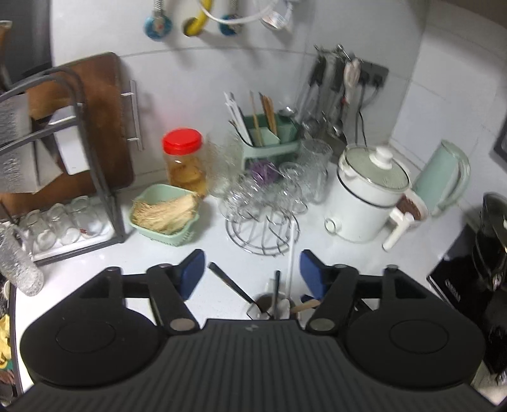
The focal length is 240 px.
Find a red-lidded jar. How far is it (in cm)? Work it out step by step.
Position in the image: (183, 161)
Endpoints: (166, 166), (204, 161)
Apparent size = √((204 - 166)² + (166 - 161)²) = 38 px
Actual size ≈ 8.8 cm
Depth = focal length · actual size / apparent size = 240 · 8.8 / 38 = 55.6 cm
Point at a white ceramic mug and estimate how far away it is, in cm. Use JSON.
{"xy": [269, 309], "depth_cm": 26.9}
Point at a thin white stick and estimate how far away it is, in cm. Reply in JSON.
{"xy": [292, 254], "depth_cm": 51.4}
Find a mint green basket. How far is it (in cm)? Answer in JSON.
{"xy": [164, 214], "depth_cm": 47.1}
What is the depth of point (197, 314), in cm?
38.9
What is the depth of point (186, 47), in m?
0.426
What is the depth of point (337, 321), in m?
0.061
